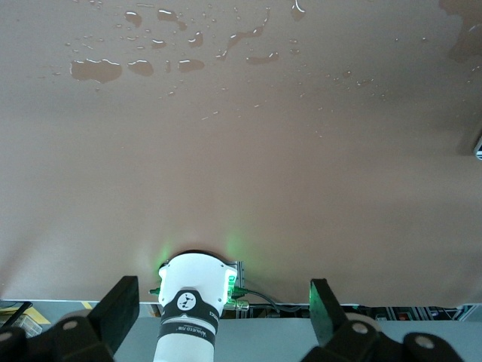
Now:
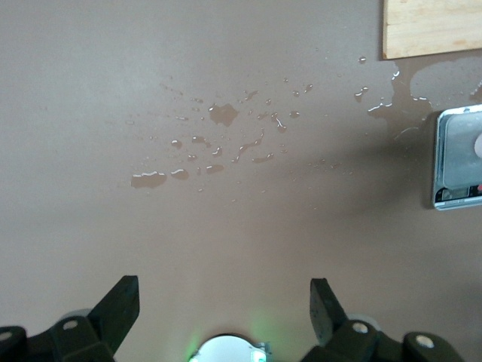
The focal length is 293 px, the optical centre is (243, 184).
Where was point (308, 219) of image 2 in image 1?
[309, 148]
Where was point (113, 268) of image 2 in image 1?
[65, 175]
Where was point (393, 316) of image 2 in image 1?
[378, 254]
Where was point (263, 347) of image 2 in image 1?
[236, 265]
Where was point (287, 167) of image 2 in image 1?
[295, 76]
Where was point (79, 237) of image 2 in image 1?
[14, 135]
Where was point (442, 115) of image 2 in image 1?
out of view
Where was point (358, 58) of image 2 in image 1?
out of view
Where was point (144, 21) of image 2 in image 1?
out of view
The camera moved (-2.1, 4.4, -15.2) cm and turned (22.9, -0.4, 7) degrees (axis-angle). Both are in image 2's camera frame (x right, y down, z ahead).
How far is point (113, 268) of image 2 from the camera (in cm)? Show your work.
Match in image 1: (65, 175)
Lens distortion: small
Corrected for the turn = (65, 175) rotated by (-22.9, 0.4, -7) degrees = (60, 321)
Parallax in x = 60 - 113 = -53 px
Pixels from centre = 60 - 243 = -183 px
Depth = (focal length * move right - pixels from centre * move ahead) / parallax = (293 * (-2.1) - (-183) * (-15.2)) / (-53) = (-615.3 - 2781.6) / (-53) = -3396.9 / (-53) = 64.1 cm
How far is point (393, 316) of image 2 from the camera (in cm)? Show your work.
Match in image 1: (378, 254)
Lens distortion: small
Corrected for the turn = (378, 254) rotated by (-22.9, 0.4, -7) degrees = (424, 377)
Parallax in y = 377 - 316 = 61 px
Pixels from centre = 377 - 184 = 193 px
Depth = (focal length * move down - pixels from centre * move ahead) / parallax = (293 * 4.4 - 193 * (-15.2)) / 61 = (1289.2 - (-2933.6)) / 61 = 4222.8 / 61 = 69.2 cm
